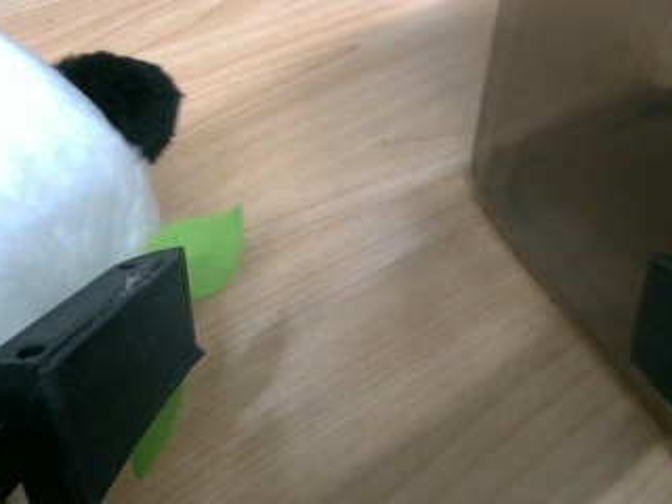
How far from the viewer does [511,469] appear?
0.384ft

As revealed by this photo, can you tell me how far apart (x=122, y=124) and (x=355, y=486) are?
105mm

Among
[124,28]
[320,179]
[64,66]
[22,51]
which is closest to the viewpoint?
[22,51]

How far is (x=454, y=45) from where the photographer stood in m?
0.209

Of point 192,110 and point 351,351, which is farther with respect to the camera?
point 192,110

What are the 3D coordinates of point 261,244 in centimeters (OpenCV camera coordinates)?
(-2.5, -0.2, 15.5)

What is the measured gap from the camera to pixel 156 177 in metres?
0.172

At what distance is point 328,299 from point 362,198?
0.041 meters

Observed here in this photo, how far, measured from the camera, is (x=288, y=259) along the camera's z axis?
0.499 ft

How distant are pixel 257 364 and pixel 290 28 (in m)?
0.161

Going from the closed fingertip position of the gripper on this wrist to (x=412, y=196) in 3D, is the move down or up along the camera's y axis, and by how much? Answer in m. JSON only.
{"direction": "up", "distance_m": 0.028}

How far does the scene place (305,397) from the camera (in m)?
0.129

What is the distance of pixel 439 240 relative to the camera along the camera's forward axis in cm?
15.4

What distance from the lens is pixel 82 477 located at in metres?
0.062

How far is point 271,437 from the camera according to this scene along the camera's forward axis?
0.124 metres

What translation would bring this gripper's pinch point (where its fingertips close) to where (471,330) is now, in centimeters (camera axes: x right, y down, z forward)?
(2.4, 1.7, 2.5)

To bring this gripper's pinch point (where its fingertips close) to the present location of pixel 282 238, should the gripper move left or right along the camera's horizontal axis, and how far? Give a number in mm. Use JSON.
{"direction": "left", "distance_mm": 36}

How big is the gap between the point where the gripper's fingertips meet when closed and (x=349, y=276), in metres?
0.038

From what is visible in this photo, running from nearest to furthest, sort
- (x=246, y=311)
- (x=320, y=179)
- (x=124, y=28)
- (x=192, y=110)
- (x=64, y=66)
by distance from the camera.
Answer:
(x=64, y=66)
(x=246, y=311)
(x=320, y=179)
(x=192, y=110)
(x=124, y=28)

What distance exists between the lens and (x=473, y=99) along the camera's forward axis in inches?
7.46

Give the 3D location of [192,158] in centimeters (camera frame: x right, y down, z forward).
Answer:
(-5.4, -3.5, 17.6)

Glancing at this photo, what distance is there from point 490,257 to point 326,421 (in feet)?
0.245

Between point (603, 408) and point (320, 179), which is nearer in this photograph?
point (603, 408)

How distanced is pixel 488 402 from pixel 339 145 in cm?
10.7

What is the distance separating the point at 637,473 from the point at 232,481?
10.7 centimetres

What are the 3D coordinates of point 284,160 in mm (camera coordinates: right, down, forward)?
(-19, -35, 174)

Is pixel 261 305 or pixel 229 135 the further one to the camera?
pixel 229 135
